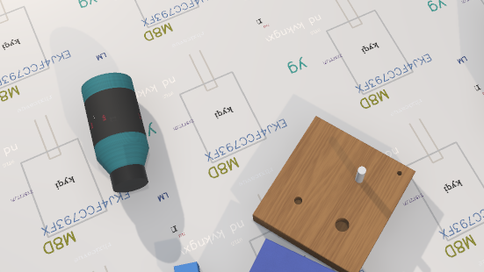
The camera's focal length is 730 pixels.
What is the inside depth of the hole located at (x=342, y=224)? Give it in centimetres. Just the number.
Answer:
1.2
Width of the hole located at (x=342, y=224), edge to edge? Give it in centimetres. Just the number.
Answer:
1.2
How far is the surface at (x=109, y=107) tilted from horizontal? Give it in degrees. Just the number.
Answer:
1
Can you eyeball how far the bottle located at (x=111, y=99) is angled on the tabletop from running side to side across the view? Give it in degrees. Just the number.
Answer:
74
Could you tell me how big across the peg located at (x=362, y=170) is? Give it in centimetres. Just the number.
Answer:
0.7
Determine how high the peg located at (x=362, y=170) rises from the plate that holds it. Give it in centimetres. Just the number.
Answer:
2.4
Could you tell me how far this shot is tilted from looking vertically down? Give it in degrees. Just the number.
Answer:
21
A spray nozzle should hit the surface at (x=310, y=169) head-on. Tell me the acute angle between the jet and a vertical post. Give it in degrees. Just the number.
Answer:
0
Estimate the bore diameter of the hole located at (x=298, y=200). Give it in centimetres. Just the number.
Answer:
0.7
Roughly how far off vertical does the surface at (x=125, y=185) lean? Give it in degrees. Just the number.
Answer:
1
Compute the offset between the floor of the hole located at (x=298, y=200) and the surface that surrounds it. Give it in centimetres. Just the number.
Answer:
0.9
